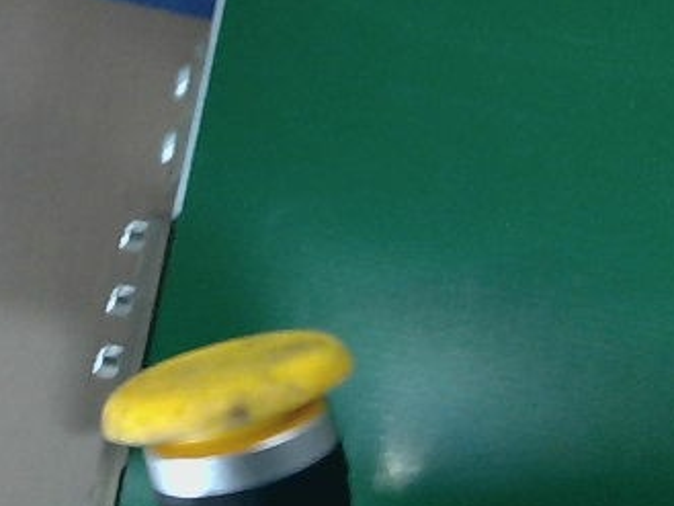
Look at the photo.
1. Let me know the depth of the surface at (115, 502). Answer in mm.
204
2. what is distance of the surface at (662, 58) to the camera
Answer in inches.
8.5
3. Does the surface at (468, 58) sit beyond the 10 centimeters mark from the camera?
Yes.
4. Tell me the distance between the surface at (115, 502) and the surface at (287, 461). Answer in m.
0.080
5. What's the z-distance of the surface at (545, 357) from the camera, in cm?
21.8
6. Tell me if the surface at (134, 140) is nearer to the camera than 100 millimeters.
No.
